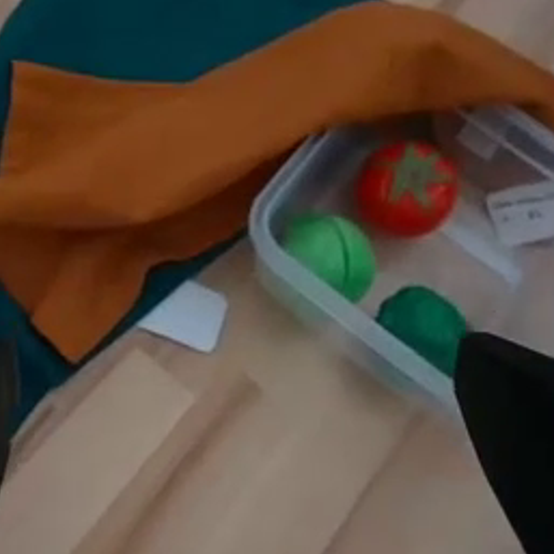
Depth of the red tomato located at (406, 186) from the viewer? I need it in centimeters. 38 cm
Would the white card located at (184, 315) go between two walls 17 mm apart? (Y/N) N
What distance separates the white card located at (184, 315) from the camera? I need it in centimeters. 37 cm
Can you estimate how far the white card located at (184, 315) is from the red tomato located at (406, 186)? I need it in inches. 5 in
